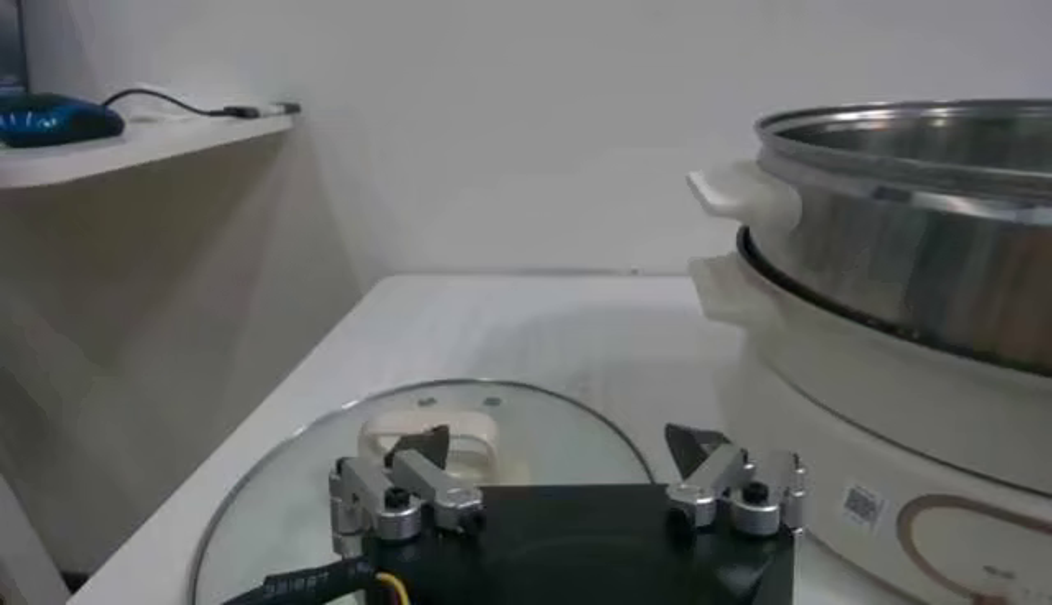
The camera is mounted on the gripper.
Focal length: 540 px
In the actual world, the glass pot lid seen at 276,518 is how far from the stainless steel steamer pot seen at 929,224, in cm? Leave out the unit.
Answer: 38.3
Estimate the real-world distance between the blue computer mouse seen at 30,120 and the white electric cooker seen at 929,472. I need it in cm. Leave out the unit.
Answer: 64.1
